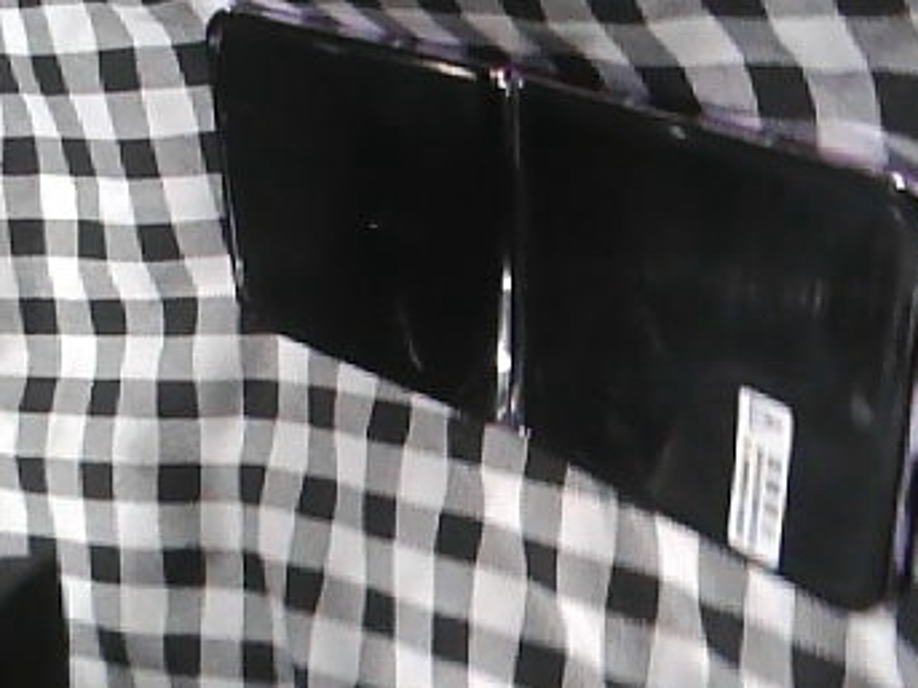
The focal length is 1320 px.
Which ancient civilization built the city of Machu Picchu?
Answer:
The Inca
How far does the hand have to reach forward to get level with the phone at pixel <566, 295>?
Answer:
12.0 cm.
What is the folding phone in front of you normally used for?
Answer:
Calls, messages and apps
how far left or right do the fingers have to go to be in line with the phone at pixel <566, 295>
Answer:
Right 1.0 cm.
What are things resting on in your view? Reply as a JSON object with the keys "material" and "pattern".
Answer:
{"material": "fabric", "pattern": "black, white and grey check"}
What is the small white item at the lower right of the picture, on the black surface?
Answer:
A sticker label
